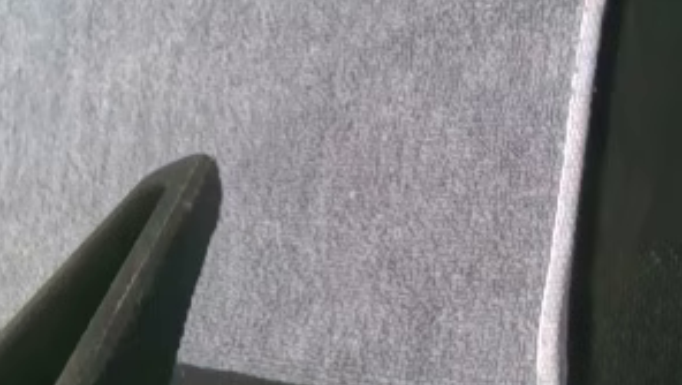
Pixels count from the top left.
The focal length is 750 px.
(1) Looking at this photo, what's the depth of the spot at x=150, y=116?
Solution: 27.7 cm
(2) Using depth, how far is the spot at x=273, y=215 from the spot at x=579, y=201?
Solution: 9.8 cm
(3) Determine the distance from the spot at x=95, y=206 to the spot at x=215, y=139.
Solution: 6.1 cm
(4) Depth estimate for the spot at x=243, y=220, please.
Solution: 24.8 cm
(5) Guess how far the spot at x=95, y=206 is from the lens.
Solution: 28.8 cm
